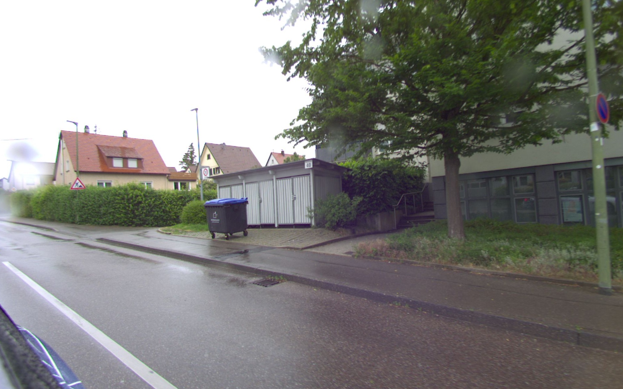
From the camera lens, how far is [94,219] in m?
19.1

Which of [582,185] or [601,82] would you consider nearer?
[601,82]

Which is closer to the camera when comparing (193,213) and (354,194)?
(354,194)

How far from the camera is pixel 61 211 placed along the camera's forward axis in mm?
21272

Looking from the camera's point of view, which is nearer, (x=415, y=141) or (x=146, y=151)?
(x=415, y=141)

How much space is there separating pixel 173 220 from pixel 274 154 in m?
44.3

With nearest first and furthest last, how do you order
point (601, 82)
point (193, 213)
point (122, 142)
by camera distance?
point (601, 82) → point (193, 213) → point (122, 142)

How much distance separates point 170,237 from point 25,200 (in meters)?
27.4

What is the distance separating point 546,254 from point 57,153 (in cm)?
4839

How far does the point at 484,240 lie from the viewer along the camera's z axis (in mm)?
6997

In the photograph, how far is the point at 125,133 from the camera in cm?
4344

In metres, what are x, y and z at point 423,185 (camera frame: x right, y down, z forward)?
(5.48, -0.44, 16.04)

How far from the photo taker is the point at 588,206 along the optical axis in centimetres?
941

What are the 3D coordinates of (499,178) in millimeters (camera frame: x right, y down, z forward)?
(6227, -512, 10890)

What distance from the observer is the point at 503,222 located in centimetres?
894

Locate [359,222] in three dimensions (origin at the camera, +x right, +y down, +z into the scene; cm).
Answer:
(181, 101, 1225)

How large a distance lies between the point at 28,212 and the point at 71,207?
14449mm

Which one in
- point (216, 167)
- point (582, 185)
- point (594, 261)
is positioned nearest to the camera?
point (594, 261)

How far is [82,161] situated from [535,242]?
42.6 m

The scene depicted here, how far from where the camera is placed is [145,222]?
19.8 metres

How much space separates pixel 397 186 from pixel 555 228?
5563mm

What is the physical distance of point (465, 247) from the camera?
6720 millimetres

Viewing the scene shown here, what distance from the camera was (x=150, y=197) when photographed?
19.9 m
